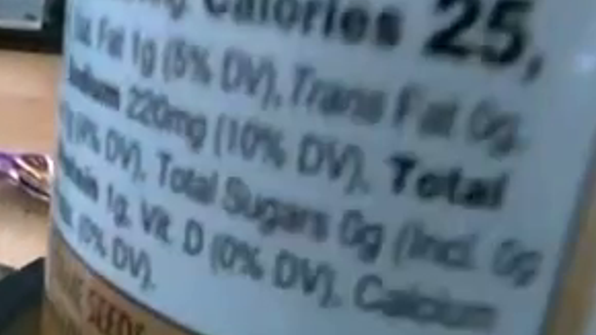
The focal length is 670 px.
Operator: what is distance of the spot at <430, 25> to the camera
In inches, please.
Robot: 1.9
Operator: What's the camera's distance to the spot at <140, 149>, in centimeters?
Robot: 5.4
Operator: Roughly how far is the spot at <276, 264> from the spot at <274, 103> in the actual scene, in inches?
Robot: 0.5
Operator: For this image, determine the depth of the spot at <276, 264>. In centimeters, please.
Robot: 5.2
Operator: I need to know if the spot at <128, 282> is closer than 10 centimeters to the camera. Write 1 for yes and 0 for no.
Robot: 1
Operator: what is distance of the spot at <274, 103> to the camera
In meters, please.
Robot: 0.050
